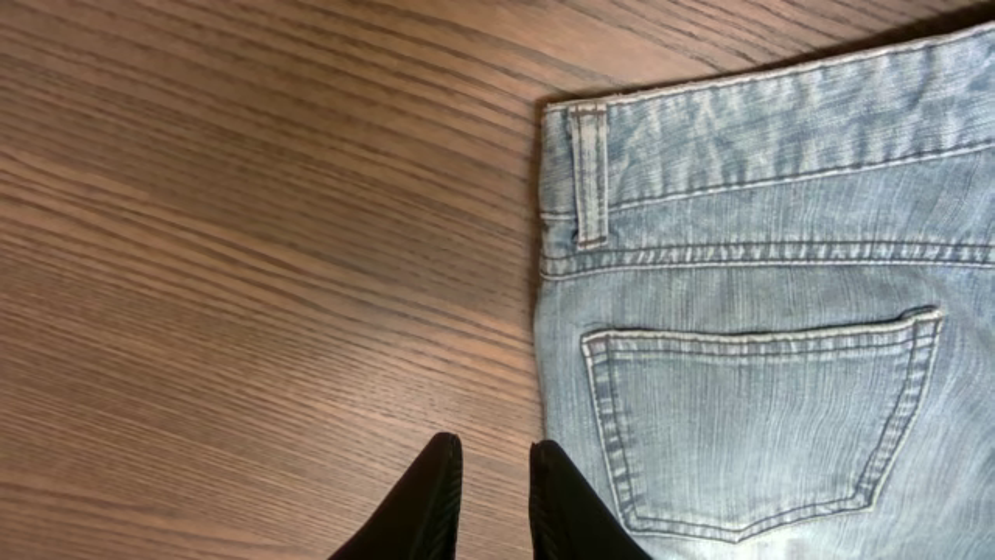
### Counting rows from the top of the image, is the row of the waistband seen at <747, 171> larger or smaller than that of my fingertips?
Smaller

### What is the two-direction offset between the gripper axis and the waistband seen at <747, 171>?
Right by 9.7 cm, then up by 2.4 cm

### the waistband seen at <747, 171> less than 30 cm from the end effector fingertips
Yes

